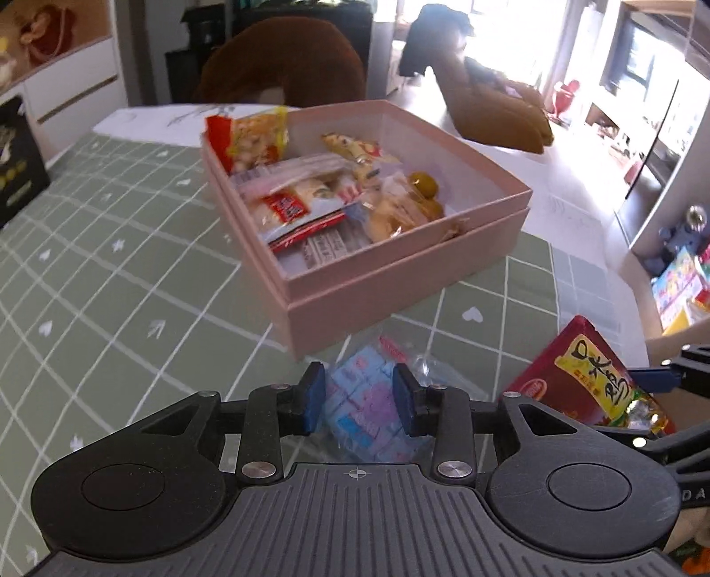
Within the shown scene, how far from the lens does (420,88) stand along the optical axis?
2.977 m

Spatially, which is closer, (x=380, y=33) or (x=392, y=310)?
(x=392, y=310)

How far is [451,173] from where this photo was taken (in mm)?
278

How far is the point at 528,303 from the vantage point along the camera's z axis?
23.2cm

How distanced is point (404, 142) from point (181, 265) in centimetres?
24.0

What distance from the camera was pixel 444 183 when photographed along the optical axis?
28.9 centimetres

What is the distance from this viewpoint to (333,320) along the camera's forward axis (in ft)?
0.588

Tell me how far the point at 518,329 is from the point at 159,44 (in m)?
3.128

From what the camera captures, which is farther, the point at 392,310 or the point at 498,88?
the point at 498,88

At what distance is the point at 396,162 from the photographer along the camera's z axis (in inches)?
11.19

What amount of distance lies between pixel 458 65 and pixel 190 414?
1.956 m

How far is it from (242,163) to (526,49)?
14.932ft

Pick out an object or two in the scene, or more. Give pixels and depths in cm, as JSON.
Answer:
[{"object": "brown chair", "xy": [284, 58], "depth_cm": 74.8}, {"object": "blue snack packet", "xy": [373, 409], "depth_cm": 13.9}, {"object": "pink box", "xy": [400, 284], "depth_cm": 19.1}]

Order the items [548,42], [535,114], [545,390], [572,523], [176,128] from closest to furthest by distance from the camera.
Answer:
1. [572,523]
2. [545,390]
3. [176,128]
4. [535,114]
5. [548,42]

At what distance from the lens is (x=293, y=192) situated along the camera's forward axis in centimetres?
24.4

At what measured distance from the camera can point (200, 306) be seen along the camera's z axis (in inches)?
8.13

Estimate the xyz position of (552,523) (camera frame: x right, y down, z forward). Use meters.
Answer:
(0.035, 0.040, 0.040)

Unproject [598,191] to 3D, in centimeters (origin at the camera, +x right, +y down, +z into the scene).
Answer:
(199.3, -83.3, 208.9)
